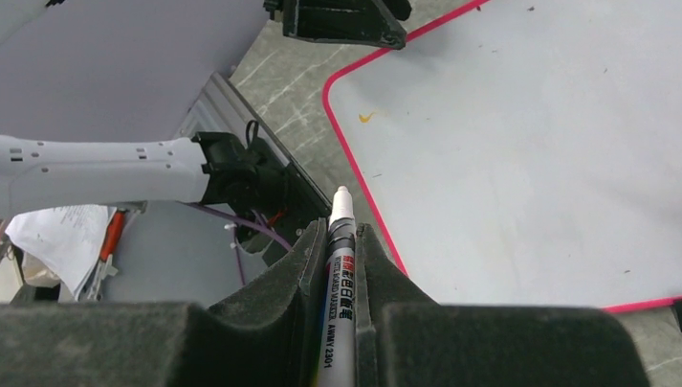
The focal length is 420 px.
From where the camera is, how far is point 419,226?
386mm

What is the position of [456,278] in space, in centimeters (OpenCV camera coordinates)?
(10.9, 7.9, 38.8)

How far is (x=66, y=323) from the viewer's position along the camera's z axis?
35 millimetres

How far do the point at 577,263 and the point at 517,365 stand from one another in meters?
0.36

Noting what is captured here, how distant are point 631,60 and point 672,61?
24 millimetres

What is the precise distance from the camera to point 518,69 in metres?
0.30

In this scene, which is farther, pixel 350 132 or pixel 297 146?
pixel 297 146

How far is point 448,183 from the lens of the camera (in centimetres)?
36.1

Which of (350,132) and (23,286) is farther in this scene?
(23,286)

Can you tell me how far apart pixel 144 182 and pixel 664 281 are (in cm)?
48.9

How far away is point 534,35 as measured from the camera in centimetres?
29.3

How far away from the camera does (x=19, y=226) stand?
976mm

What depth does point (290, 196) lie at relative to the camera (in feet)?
1.95

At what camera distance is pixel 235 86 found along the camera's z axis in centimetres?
72.9

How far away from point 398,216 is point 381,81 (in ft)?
0.41

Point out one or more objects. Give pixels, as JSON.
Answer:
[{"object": "marker", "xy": [340, 266]}]

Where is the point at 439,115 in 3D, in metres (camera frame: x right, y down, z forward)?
(0.083, -0.065, 0.342)
